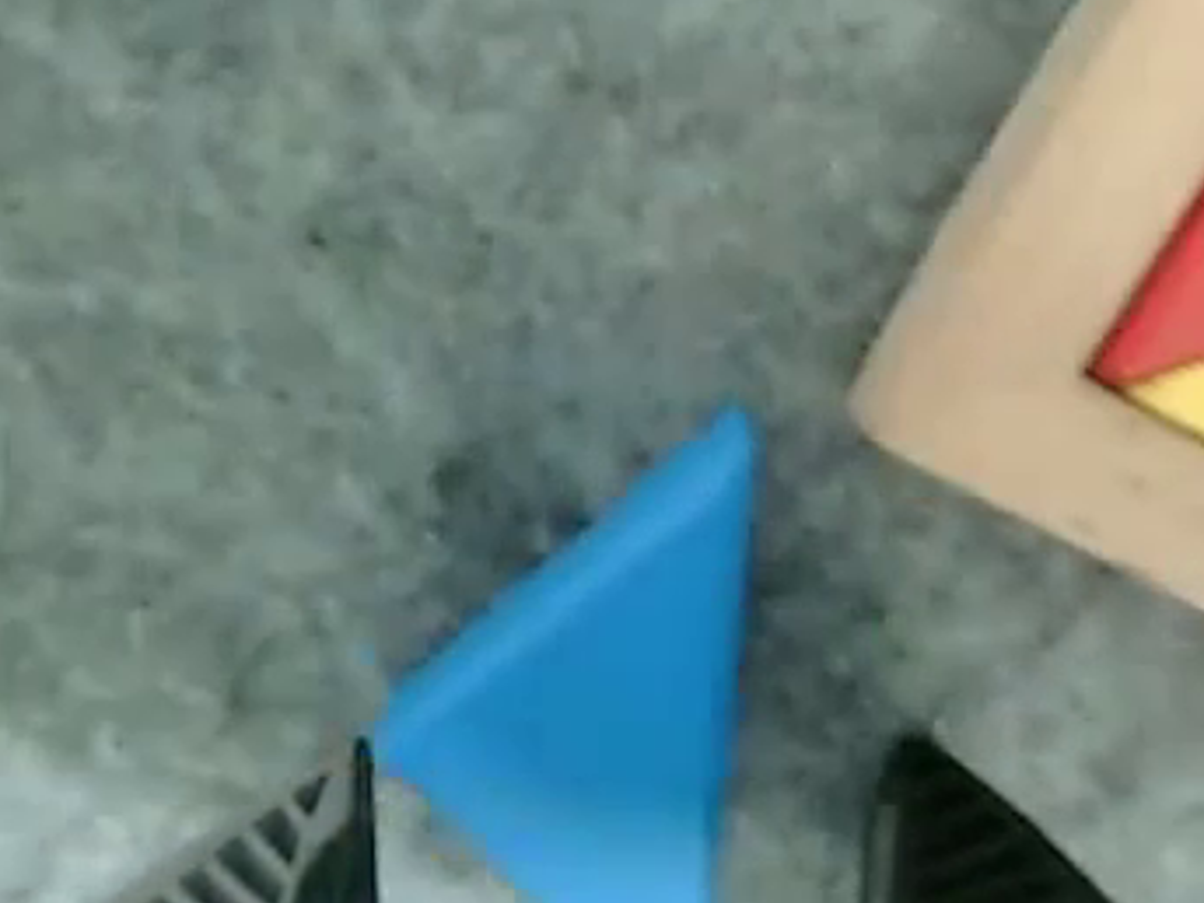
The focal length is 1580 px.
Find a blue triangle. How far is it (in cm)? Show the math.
Location: (568, 733)
Edge pixels: (397, 692), (731, 724)
Span in pixels = √((731 − 397)² + (724 − 692)²) = 336 px
True span ≈ 2.4 cm
Depth = focal length × true span / span in pixels = 1580 × 2.4 / 336 = 11.3 cm
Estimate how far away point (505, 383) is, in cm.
10.9
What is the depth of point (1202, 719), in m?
0.12
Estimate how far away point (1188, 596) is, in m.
0.11
